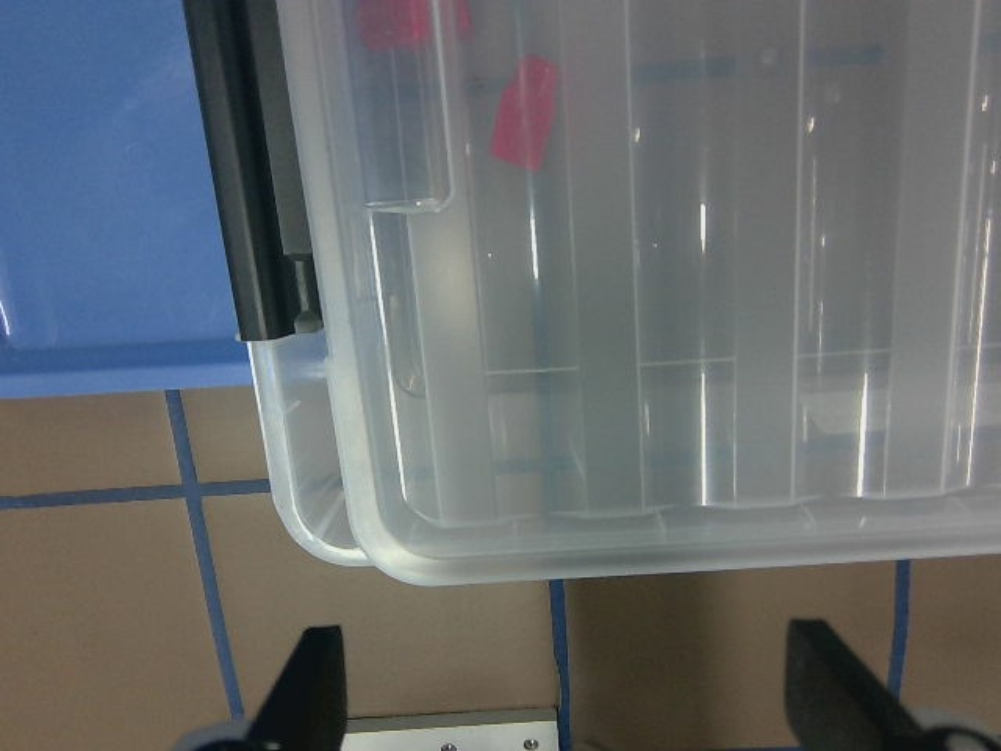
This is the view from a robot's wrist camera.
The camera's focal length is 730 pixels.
How wide do my fingers need to spread to hold the red block at (526,114)? (Unit: meters)
=> 0.020
The length of the red block at (526,114) is what? (Unit: meters)
=> 0.040
Quick check: how far is the red block at (526,114) from the latch at (251,174)? (Unit: meters)
=> 0.103
